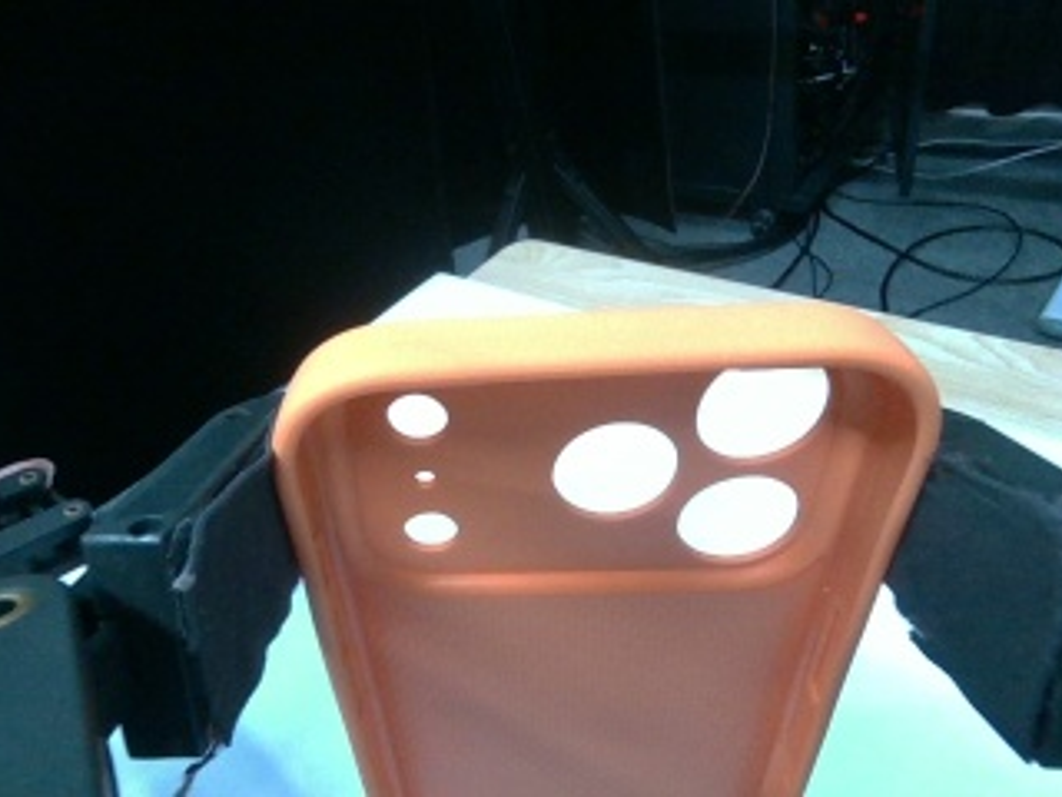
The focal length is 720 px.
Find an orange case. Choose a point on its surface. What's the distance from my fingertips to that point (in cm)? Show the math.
Where the fingertips would meet: at (570, 438), depth: about 11.2 cm
Orange case: at (569, 655), depth: about 10.0 cm
Ahead = object depth - fingertip depth = 10.0 - 11.2 = -1.2 cm
Right of the fingertips: about -0.1 cm
Down from the fingertips: about 2.9 cm
Distance = sqrt(ahead^2 + right^2 + down^2) = sqrt((-1.2)^2 + (-0.1)^2 + 2.9^2) = 3.1 cm
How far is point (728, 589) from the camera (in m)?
0.09
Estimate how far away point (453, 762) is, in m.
0.12
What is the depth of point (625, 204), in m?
1.59
